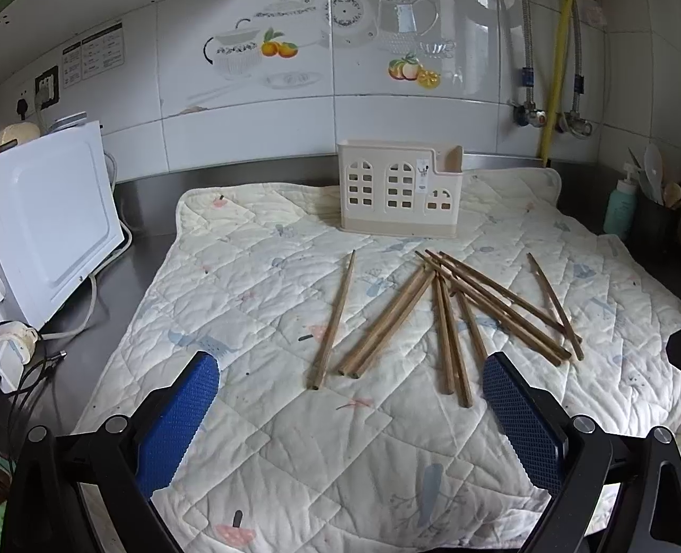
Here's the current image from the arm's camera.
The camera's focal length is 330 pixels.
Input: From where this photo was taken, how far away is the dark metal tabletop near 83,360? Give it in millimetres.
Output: Roughly 291 millimetres.
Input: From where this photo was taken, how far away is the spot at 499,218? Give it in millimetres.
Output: Roughly 568 millimetres.
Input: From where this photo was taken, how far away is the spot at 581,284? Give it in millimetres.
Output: Roughly 362 millimetres.
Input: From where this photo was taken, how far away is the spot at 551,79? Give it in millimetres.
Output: Roughly 499 millimetres.
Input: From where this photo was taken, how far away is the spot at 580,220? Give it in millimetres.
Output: Roughly 579 millimetres.
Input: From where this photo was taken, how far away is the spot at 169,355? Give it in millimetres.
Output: Roughly 293 millimetres.
